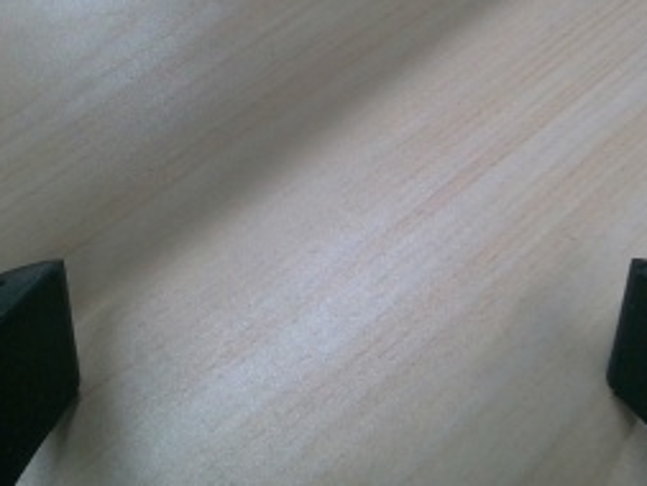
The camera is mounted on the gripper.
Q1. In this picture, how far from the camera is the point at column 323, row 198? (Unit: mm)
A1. 143 mm

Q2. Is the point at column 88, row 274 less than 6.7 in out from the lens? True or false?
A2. true

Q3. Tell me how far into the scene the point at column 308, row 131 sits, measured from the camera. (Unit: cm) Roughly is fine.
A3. 15 cm

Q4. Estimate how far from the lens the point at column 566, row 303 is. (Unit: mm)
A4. 137 mm

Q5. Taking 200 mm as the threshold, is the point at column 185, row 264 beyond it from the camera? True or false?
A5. false

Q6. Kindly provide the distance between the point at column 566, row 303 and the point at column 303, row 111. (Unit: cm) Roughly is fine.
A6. 8 cm

